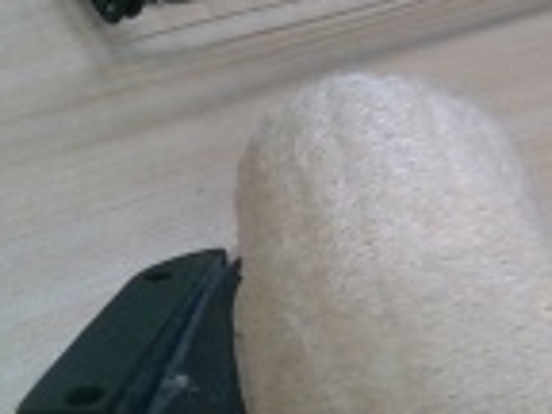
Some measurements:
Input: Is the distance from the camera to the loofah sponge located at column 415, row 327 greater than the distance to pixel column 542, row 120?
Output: no
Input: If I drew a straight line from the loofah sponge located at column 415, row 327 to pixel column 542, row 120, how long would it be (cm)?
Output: 14.7 cm
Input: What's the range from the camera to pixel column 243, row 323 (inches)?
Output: 5.4 in
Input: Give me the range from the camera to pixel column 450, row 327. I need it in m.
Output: 0.122 m
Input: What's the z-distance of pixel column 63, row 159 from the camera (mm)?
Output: 191 mm
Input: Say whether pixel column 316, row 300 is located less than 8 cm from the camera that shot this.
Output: no
